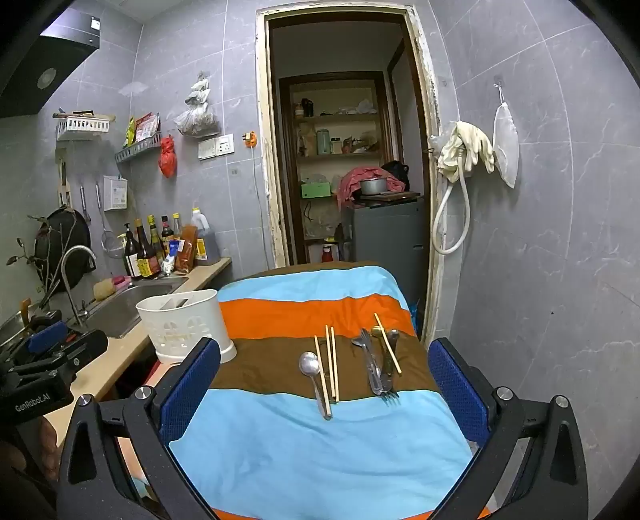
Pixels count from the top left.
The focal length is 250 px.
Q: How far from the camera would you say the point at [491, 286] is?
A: around 76.6 centimeters
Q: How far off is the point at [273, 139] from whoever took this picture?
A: around 92.3 centimeters
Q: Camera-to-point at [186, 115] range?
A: around 76.0 centimeters
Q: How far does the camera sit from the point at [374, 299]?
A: around 59.3 centimeters
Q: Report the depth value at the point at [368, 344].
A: around 42.3 centimeters
